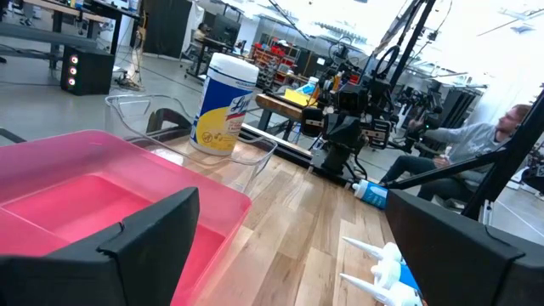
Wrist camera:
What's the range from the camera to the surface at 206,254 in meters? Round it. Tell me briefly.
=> The camera is 0.3 m from the surface at 206,254.
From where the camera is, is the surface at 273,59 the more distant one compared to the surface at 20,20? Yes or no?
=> yes
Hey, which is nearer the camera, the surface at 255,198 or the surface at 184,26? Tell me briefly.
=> The surface at 255,198 is closer to the camera.
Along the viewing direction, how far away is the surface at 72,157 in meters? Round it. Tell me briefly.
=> The depth is 0.4 m.
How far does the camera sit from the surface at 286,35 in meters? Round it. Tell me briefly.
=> I'd say 5.2 m.
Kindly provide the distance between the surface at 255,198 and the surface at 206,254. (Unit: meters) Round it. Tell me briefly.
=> Around 0.2 m.
